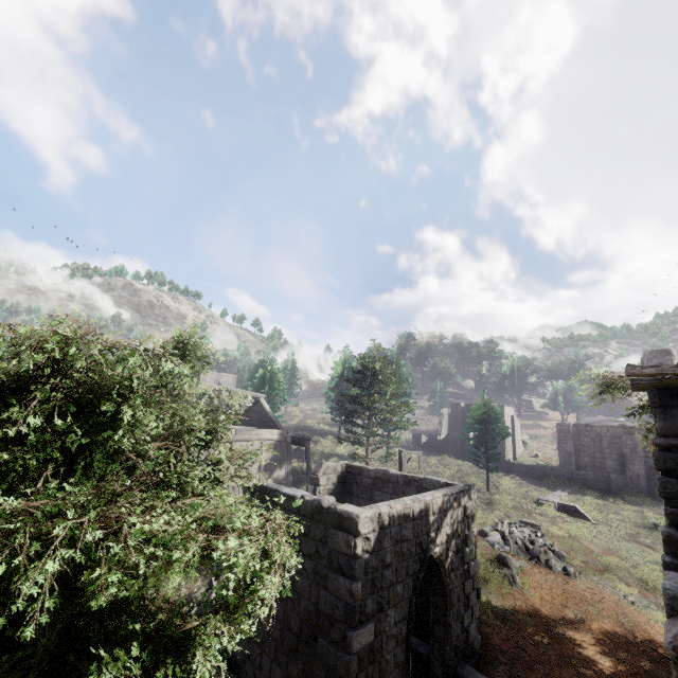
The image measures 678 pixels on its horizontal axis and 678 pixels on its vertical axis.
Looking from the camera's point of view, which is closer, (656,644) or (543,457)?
(656,644)

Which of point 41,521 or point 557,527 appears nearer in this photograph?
point 41,521

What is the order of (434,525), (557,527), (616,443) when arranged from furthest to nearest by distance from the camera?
(616,443)
(557,527)
(434,525)

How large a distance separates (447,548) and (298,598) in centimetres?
440

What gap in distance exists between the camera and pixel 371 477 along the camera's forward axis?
1378 cm

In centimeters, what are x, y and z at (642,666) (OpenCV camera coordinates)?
(960, 1037, 1073)

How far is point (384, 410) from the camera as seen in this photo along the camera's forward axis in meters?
26.7

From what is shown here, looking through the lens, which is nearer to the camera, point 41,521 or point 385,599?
point 41,521

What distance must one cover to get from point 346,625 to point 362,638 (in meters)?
0.40

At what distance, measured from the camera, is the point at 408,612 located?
26.4 feet

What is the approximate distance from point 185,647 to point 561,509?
29.4 metres

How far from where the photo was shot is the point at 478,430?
27.9 meters

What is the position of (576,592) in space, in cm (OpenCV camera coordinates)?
(992, 1058, 1414)

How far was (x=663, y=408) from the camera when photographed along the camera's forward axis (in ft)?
23.4

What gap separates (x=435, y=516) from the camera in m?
9.39

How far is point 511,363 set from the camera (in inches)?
2835

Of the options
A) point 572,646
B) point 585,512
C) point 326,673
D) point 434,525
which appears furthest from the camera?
point 585,512

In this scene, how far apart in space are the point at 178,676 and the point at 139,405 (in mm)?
2929

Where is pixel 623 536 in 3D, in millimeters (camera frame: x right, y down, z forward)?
(18472, 12831, 22016)

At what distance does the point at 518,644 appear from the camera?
1101cm

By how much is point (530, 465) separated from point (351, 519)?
1372 inches

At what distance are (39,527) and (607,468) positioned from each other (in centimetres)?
4056

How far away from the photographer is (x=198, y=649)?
339cm
